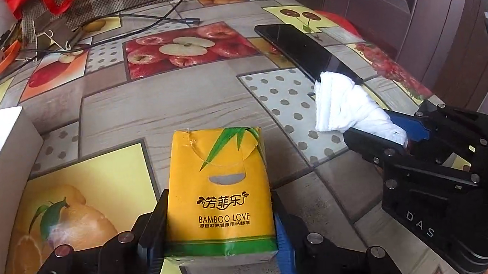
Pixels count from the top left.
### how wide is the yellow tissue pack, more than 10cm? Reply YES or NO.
NO

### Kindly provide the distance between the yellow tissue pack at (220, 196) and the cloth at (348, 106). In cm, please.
11.8cm

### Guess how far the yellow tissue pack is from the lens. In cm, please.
9.9cm

